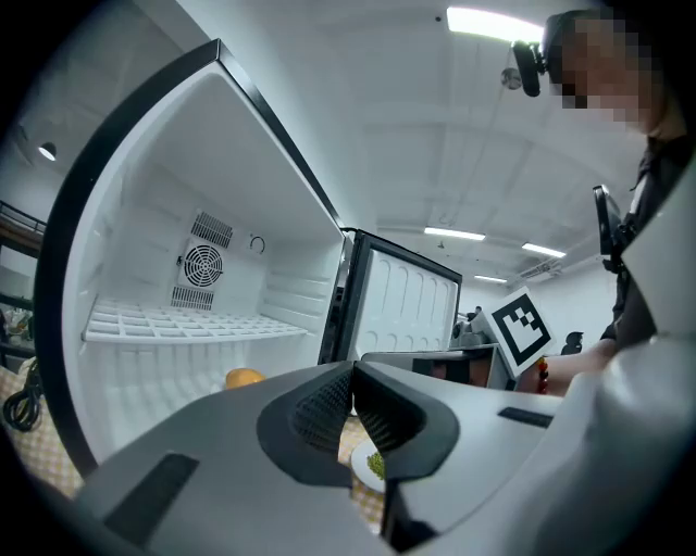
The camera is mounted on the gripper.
### Is the point at (232, 198) less than 0.15 meters away from where the picture was taken?
No

### Please give distance of the point at (457, 161) from the point at (412, 236). Give it in m. Digits only.
2.37

### which is nearer, the point at (221, 152) or the point at (455, 281)
point at (221, 152)

### Checking: how far is the point at (457, 161) from my camera right now in m? Digits only.
2.06

### Which is at a greater distance from the camera, the point at (318, 267) or the point at (412, 236)?
point at (412, 236)

